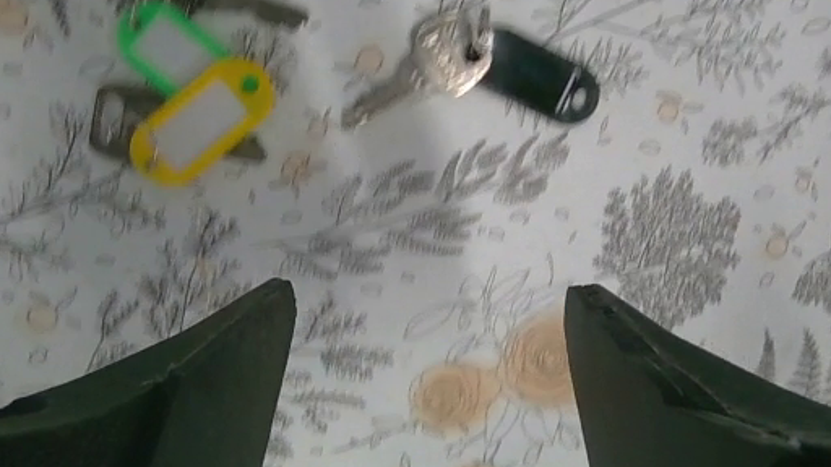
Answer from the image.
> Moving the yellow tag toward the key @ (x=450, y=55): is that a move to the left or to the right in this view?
right
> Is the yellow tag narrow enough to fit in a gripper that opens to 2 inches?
yes
